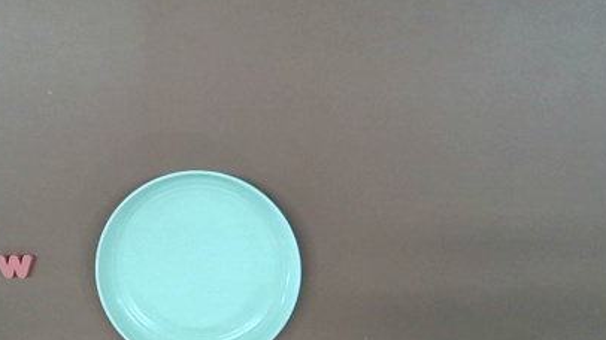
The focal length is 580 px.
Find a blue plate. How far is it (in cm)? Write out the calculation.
Pixel: (197, 251)
Edge pixels: (96, 270), (300, 270)
Apparent span = 300 - 96 = 204 px
Real span ≈ 19.7 cm
Depth = focal length · real span / apparent span = 580 · 19.7 / 204 = 56.0 cm
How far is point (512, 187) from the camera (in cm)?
55.2
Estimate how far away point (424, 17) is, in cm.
53.5
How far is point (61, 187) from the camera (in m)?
0.57
